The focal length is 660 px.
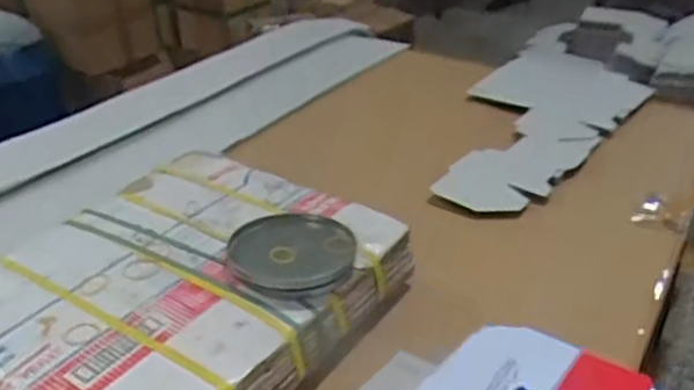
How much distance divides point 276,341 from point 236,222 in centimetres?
23.4

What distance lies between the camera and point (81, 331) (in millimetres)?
771

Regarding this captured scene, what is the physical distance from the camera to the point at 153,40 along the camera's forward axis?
2.736 metres

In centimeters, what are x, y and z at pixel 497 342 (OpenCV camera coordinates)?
(10.0, 9.8, 42.9)

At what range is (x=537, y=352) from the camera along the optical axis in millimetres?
415

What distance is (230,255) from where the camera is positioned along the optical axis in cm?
86.3

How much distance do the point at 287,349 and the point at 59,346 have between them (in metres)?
0.253

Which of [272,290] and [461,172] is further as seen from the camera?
[461,172]

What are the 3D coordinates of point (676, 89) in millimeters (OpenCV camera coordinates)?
(1229, -393, 2408)

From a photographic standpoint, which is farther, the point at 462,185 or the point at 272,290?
the point at 462,185

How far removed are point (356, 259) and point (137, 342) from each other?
0.950 feet

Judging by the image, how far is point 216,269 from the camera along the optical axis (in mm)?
855

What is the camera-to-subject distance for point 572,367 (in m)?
0.395

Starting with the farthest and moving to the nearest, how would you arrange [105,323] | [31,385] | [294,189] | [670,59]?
[670,59] → [294,189] → [105,323] → [31,385]

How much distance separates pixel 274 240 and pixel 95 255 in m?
0.250

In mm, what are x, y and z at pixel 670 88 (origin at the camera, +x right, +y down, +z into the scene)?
(1173, -386, 2341)

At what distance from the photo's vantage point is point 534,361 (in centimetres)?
41.1

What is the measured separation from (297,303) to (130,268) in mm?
229

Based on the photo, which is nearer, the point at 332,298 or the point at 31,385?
the point at 31,385

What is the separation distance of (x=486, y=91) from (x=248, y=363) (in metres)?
1.054

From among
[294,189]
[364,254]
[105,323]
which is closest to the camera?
[105,323]

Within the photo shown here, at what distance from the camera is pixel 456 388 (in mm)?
424

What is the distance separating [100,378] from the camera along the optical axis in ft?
2.334
